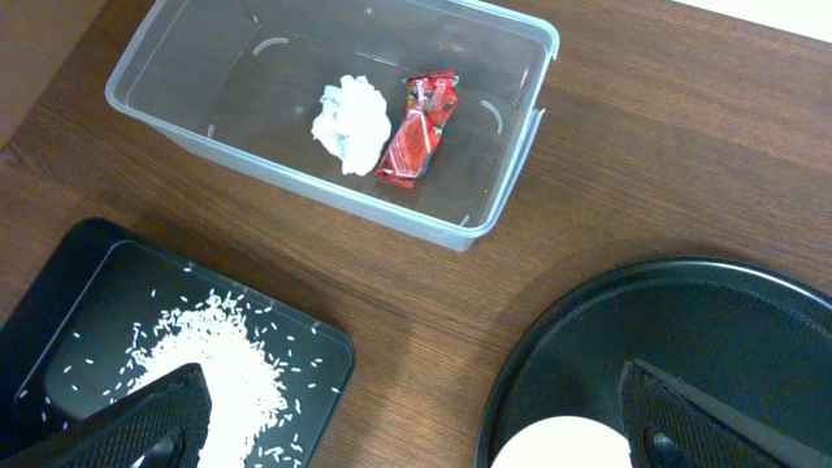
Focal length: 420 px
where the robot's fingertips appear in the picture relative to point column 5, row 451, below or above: above
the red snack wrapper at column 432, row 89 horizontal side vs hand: right
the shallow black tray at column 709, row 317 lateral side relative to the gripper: right
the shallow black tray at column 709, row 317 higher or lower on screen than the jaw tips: higher
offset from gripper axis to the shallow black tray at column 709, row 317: right by 24.7 centimeters / down by 14.5 centimeters
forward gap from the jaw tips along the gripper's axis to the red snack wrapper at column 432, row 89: 34.4 centimeters
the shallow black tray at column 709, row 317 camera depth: 35.2 centimeters
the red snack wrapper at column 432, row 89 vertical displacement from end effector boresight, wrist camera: up by 2.1 centimeters
